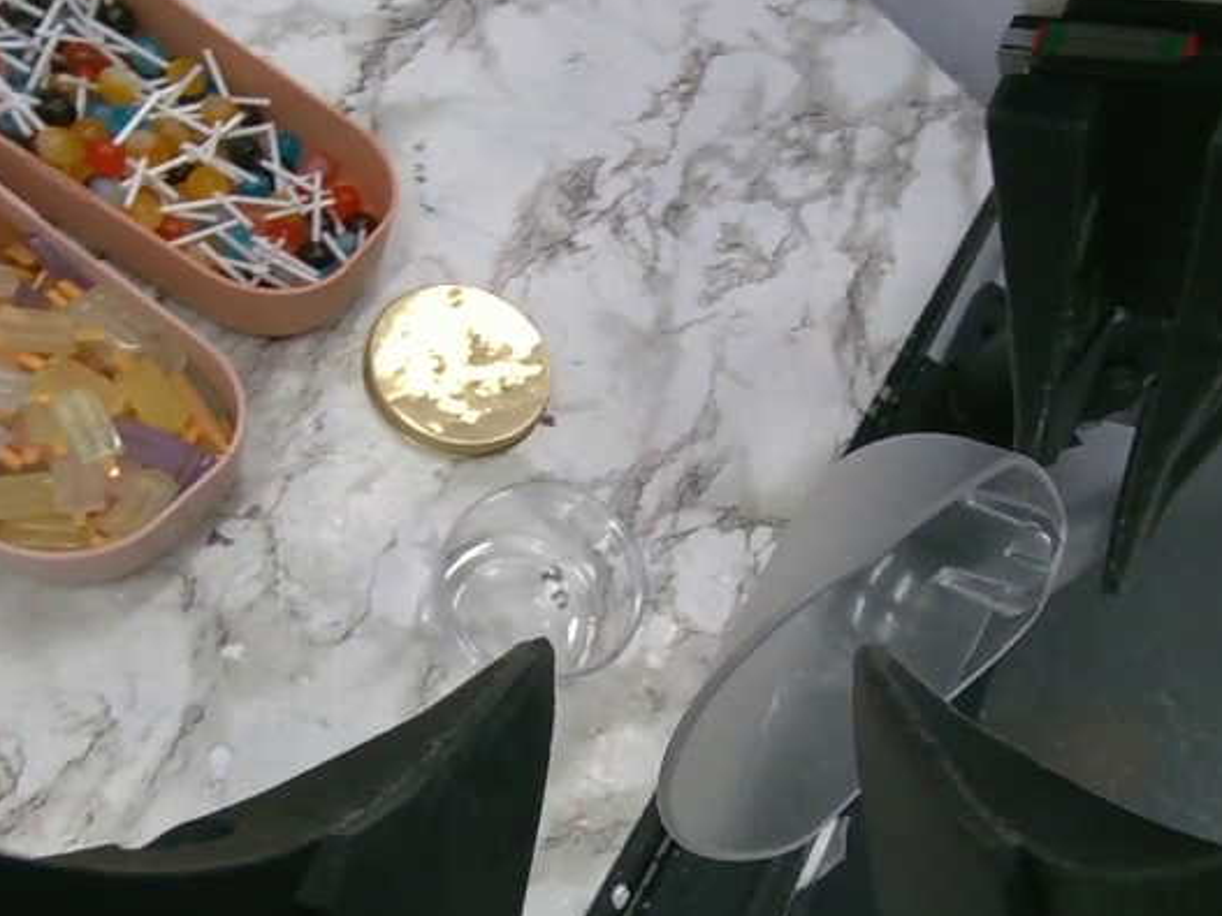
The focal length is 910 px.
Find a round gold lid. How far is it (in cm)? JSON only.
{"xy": [457, 367], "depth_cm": 41.8}
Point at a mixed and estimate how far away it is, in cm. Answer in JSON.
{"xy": [191, 156], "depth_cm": 37.6}
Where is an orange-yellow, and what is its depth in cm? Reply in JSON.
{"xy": [151, 393], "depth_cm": 33.7}
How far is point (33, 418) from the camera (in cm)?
31.6
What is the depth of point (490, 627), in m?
0.399
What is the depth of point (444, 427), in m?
0.406
